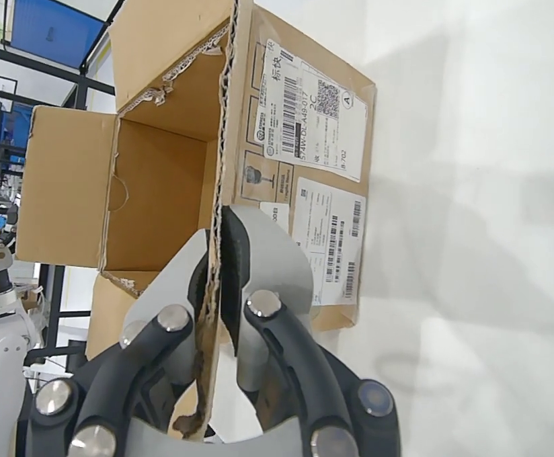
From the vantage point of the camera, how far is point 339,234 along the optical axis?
11.50 inches

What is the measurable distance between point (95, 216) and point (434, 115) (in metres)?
0.40

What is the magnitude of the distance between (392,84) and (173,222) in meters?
0.33

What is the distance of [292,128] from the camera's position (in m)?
0.23

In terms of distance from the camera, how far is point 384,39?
0.32m

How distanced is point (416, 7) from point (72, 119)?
0.41 metres

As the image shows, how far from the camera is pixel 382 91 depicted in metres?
0.32

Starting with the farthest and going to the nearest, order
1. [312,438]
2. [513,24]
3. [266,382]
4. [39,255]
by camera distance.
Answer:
[39,255]
[513,24]
[266,382]
[312,438]

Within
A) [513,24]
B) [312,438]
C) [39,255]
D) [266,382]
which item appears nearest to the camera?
[312,438]

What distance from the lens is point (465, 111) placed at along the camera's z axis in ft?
0.87

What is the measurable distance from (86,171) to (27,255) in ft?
0.44

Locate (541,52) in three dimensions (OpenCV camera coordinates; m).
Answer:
(0.183, -0.121, 0.230)

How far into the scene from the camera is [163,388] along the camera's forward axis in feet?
0.26

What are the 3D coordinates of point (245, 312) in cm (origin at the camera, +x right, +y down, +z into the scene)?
(-0.8, 2.2, 8.3)

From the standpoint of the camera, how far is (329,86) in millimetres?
263

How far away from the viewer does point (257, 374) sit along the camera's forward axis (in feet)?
0.28

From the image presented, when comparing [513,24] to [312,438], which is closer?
[312,438]

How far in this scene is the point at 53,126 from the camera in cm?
38.9

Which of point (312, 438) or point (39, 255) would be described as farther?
point (39, 255)

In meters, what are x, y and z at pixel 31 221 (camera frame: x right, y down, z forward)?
(-0.324, -0.005, 0.388)

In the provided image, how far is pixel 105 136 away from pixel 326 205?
0.32 m

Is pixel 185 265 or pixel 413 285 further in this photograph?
pixel 413 285

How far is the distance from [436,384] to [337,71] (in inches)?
10.25
